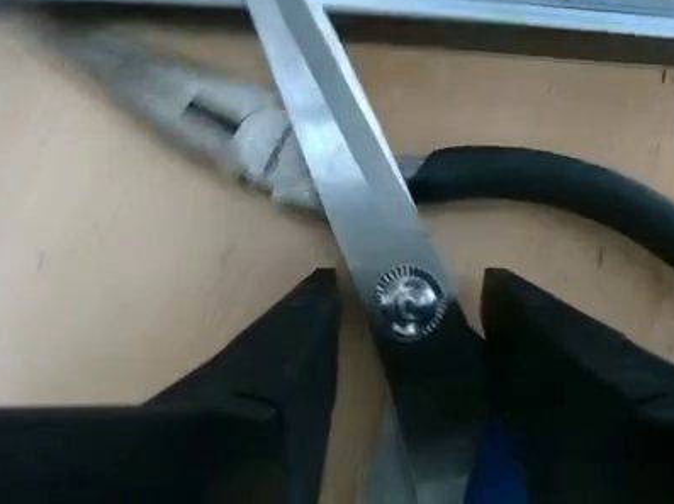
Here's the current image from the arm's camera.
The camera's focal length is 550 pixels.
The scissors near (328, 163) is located 3 cm from the end effector's fingertips.
